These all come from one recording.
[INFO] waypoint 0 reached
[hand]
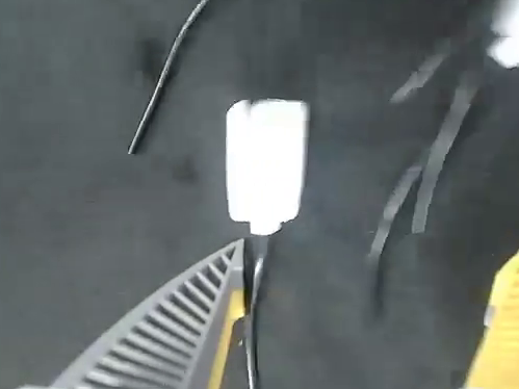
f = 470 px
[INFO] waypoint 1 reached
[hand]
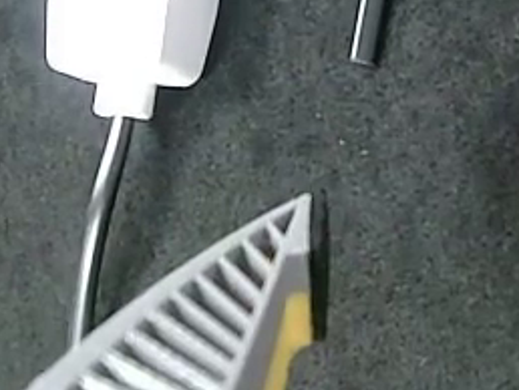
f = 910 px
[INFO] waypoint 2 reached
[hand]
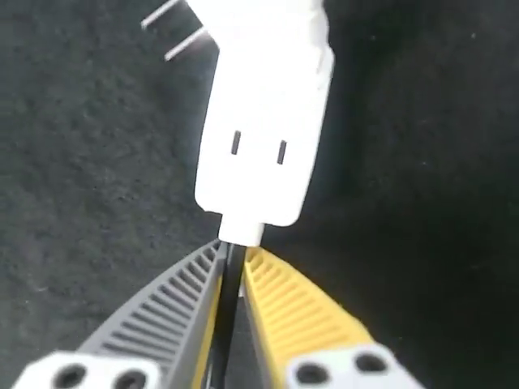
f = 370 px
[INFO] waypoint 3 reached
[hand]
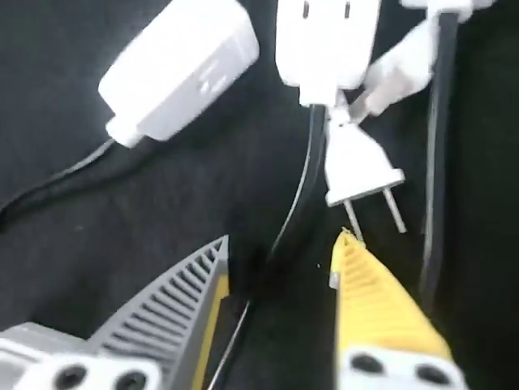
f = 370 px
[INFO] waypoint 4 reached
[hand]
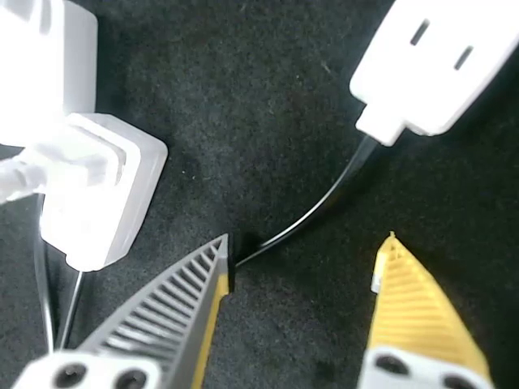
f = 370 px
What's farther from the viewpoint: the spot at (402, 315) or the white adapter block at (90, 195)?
The white adapter block at (90, 195).
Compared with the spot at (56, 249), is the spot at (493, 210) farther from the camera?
No.
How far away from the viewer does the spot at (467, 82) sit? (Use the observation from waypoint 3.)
12.4 centimetres.
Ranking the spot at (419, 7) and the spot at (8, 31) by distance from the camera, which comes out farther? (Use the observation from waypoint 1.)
The spot at (8, 31).
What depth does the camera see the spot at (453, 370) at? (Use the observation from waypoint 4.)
7.1 centimetres.
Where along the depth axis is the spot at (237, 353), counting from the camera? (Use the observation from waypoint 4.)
13.8 centimetres.
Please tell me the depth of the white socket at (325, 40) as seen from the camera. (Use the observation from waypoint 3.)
10.4 centimetres.
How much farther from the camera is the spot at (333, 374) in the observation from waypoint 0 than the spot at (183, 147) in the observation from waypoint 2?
11.9 centimetres.
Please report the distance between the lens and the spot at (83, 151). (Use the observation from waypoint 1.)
23.7 centimetres.
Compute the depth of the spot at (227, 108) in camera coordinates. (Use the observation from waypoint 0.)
22.1 centimetres.
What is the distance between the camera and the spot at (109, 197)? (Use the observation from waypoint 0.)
24.9 centimetres.
